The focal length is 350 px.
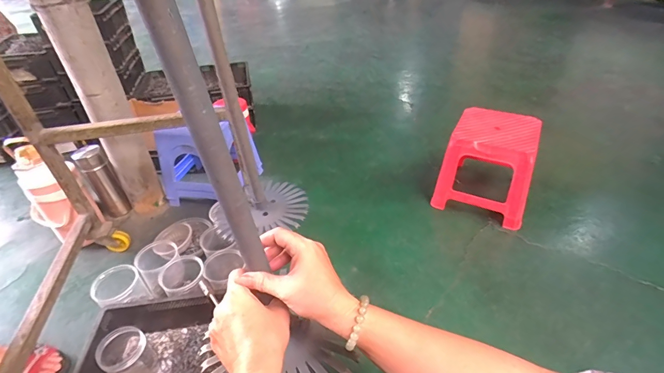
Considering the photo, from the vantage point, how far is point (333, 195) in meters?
1.255

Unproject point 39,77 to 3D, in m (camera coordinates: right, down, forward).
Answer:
(-1.192, -0.444, 1.430)

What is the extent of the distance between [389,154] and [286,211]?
2.615 ft

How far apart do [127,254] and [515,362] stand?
1145 mm

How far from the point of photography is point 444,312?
2.931ft

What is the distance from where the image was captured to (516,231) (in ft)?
3.685

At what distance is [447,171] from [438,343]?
2.777ft

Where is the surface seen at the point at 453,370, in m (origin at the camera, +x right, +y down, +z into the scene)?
(0.114, 0.172, 0.327)

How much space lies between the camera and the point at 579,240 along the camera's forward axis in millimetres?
1107

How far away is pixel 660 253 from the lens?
1.117m

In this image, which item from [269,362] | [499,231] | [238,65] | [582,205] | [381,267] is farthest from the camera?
[238,65]

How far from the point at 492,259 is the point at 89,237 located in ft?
3.915

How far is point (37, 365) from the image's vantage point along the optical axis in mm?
803

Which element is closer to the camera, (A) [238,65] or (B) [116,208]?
(B) [116,208]

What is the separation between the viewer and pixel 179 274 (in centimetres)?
94.1

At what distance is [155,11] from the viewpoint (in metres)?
0.227

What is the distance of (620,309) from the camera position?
36.91 inches

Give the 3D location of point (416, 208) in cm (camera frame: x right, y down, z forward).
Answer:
(29.1, 7.6, 121.5)

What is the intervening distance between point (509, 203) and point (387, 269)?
0.443 meters

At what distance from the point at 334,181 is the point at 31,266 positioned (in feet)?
3.309

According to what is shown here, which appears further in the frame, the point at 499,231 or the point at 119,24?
the point at 119,24

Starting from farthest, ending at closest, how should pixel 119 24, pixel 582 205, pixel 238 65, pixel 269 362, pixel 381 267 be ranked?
pixel 238 65 → pixel 119 24 → pixel 582 205 → pixel 381 267 → pixel 269 362

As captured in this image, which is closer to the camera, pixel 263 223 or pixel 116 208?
pixel 263 223
